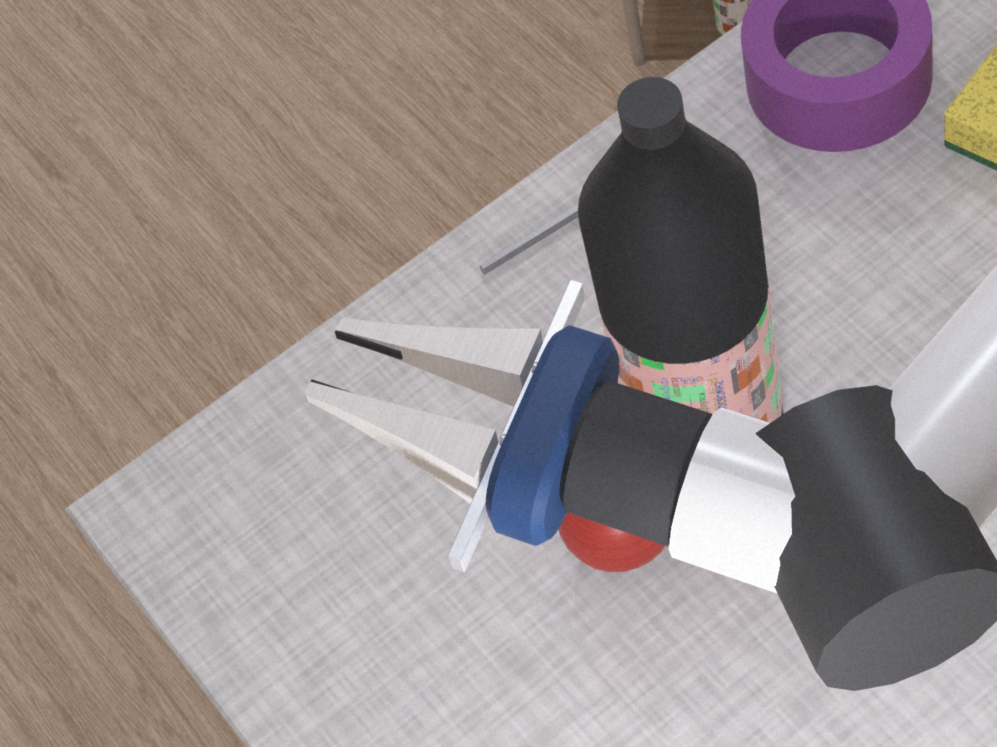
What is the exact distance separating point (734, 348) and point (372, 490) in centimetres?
27.0

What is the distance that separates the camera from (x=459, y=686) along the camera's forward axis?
1.229m

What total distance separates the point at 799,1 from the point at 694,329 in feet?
1.210

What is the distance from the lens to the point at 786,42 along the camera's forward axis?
141.3 centimetres

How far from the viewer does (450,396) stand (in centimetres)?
133.1

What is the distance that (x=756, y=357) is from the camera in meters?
1.158

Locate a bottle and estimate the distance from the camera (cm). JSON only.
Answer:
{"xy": [680, 260], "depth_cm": 106.3}

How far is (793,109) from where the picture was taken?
135.5 cm

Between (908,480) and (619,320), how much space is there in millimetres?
300

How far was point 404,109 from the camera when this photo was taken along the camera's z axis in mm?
2640

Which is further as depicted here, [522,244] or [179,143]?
[179,143]

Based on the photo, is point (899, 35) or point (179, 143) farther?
point (179, 143)

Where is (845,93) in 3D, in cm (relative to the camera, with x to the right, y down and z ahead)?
(20.8, -16.8, 134.1)

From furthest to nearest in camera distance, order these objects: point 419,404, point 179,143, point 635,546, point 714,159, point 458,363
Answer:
point 179,143 → point 419,404 → point 635,546 → point 714,159 → point 458,363

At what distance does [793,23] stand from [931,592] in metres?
0.654

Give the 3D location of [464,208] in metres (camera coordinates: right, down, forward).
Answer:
(-0.039, -0.188, 2.548)

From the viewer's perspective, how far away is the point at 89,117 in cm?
271.6

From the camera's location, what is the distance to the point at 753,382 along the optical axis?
1171 mm
